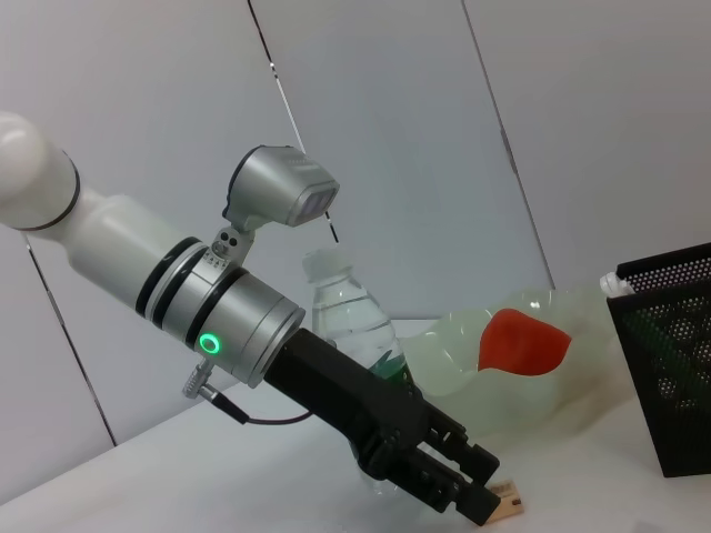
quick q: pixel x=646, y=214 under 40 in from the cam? yes
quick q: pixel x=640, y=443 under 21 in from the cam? yes
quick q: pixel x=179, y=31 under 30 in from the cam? no
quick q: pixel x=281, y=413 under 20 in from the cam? no
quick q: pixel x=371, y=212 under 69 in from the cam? yes
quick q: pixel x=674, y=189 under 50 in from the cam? yes
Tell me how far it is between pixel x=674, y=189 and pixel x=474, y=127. 8.8 in
